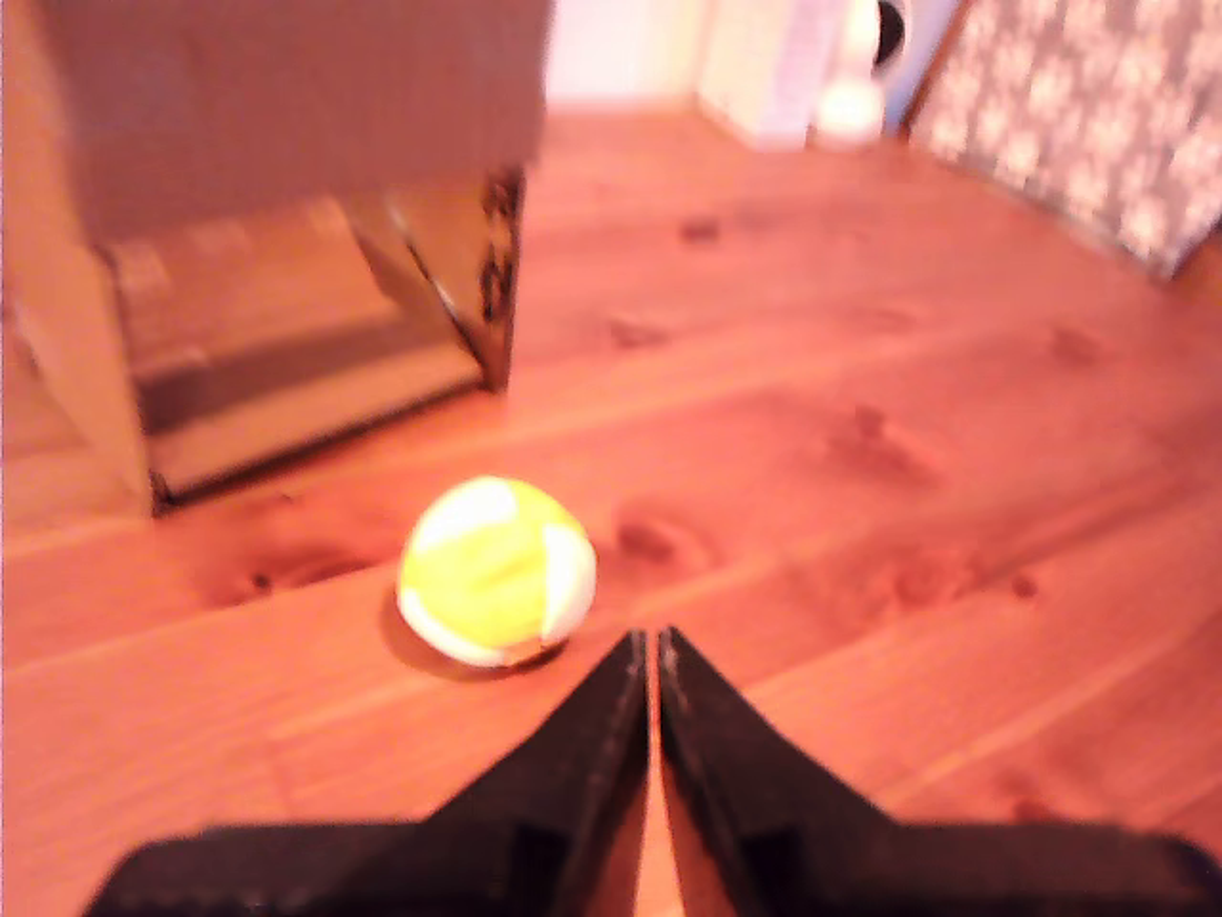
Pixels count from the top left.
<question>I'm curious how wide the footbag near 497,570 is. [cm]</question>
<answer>5.9 cm</answer>
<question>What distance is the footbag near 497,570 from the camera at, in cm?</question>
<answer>25.4 cm</answer>
